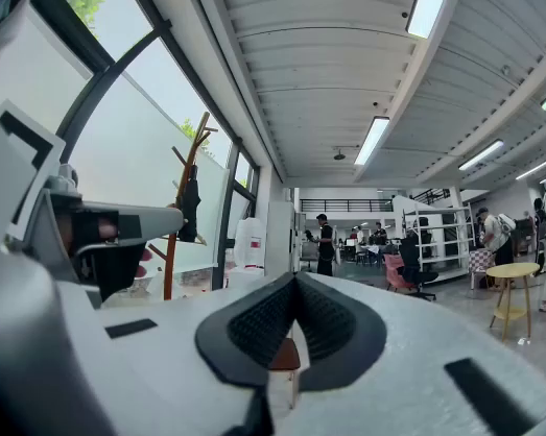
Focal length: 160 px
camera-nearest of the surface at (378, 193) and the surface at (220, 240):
The surface at (220, 240).
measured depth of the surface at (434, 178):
2.7 m.
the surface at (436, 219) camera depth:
3.6 m.
